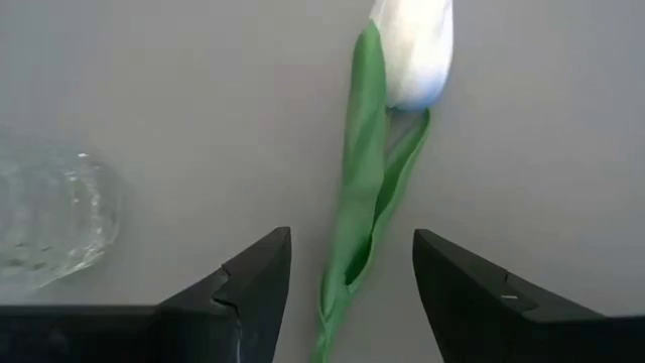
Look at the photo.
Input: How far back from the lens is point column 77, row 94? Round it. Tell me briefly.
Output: Its depth is about 16 centimeters.
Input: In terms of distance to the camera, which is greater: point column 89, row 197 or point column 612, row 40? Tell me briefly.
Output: Point column 89, row 197, by depth.
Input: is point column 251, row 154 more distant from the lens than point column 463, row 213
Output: yes
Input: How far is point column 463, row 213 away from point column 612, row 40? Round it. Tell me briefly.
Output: It comes to 8 centimeters.
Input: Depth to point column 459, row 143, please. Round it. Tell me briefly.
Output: Maybe 12 centimeters.
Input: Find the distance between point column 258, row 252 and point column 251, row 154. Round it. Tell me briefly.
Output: Roughly 7 centimeters.
